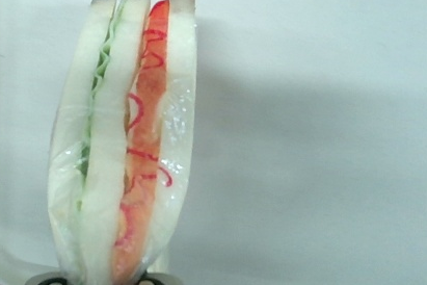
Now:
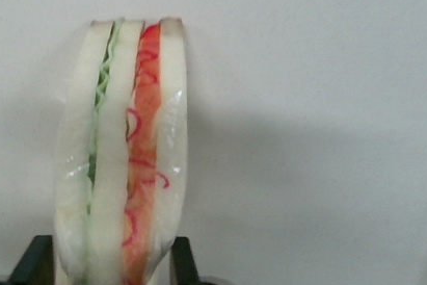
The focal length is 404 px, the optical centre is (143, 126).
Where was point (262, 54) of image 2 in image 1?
[397, 67]
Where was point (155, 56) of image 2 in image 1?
moved
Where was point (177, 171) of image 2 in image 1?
moved
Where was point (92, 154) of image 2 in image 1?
moved
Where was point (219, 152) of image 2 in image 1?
[351, 155]
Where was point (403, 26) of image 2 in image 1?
out of view
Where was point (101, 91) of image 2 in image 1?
moved
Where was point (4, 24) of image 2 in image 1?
hidden
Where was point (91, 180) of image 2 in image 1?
moved
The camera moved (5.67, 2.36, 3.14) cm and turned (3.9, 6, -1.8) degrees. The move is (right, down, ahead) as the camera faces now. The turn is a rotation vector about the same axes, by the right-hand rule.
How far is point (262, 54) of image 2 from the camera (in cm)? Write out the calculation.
Match in image 1: (397, 67)
Lens distortion: small
Without the rotation = (397, 67) rotated by (-3.9, -6, 1.8) degrees = (341, 104)
Shift in x = 341 - 262 = 79 px
Pixels from centre = 341 - 143 = 198 px
Depth = (focal length · move right - pixels from centre · move ahead) / shift = (404 · 5.67 - 198 · 3.14) / 79 = (2290.68 - 621.72) / 79 = 1668.96 / 79 = 21.1 cm
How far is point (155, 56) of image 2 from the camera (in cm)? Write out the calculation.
Match in image 1: it moved, so can't triangulate
Estimated depth ≈ 17.6 cm
